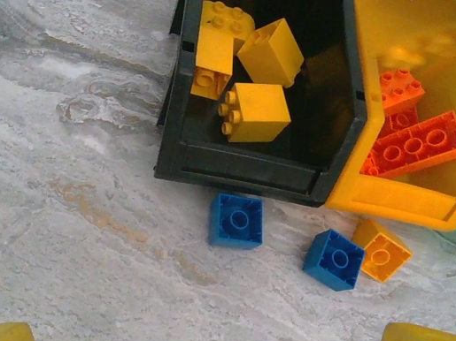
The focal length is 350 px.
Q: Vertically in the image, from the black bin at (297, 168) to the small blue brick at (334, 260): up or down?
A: down
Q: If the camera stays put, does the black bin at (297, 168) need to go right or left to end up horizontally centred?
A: left
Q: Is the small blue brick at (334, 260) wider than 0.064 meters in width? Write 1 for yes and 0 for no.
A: 0
